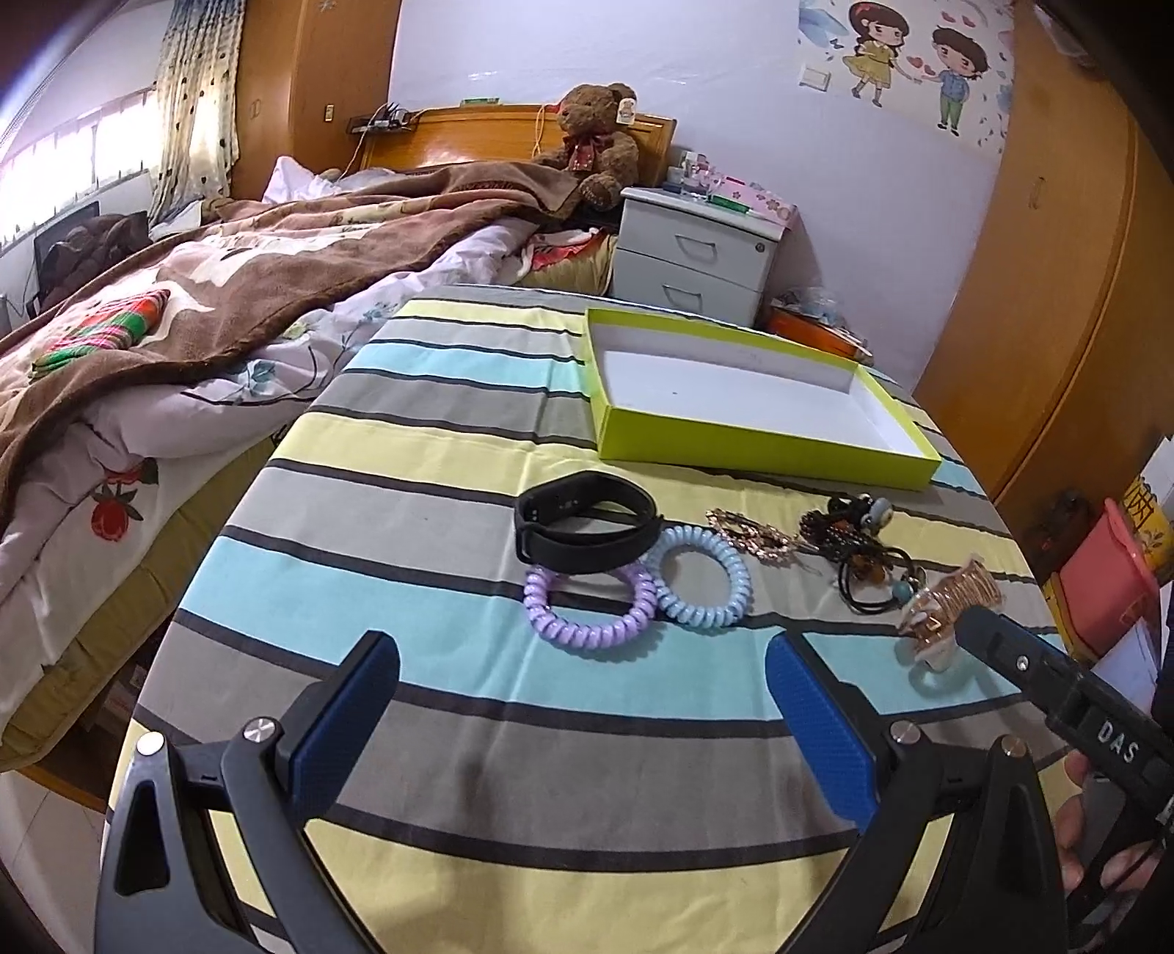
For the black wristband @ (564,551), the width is 6 cm.
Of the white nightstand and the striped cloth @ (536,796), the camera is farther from the white nightstand.
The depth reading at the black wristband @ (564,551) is 18 cm.
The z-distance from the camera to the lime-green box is 32 cm.
